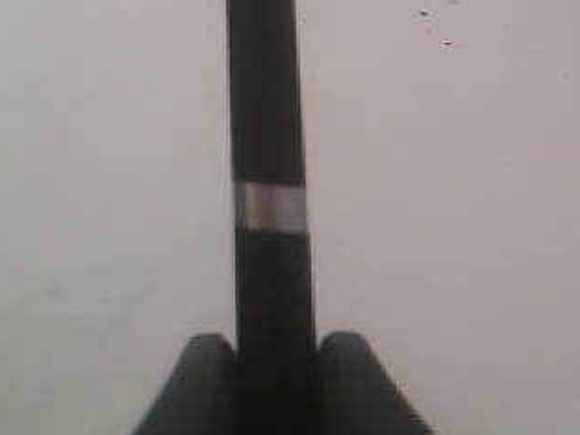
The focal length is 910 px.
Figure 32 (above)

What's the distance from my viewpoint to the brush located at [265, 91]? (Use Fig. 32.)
It's roughly 115 mm from the lens.
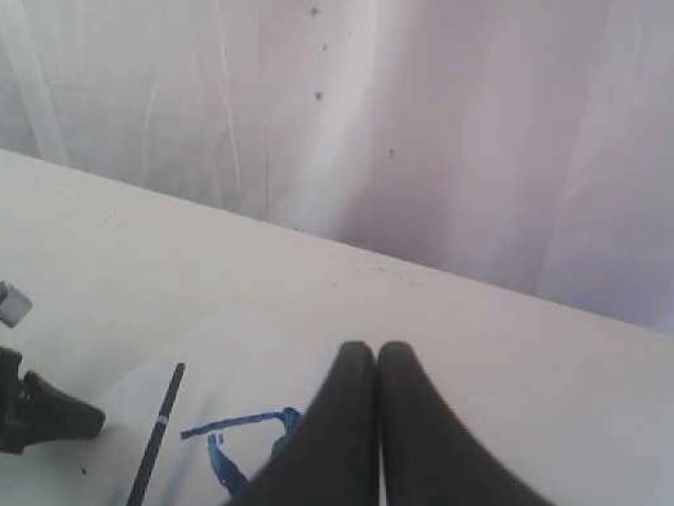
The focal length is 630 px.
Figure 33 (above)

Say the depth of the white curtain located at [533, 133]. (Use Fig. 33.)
It's about 710 mm away.
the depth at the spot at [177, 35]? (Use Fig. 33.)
Estimated at 841 mm.
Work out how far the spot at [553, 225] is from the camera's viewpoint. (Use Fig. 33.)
The camera is 774 mm from the spot at [553, 225].
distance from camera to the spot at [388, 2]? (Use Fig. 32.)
The spot at [388, 2] sits about 399 mm away.
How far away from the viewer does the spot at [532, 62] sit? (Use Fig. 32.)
379 mm from the camera.
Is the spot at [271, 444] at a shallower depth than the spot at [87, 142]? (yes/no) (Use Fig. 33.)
Yes
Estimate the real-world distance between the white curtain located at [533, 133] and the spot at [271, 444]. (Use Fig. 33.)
Just about 435 mm.
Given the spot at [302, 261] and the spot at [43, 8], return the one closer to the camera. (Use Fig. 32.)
The spot at [302, 261] is closer.
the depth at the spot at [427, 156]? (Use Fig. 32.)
That's 346 mm.
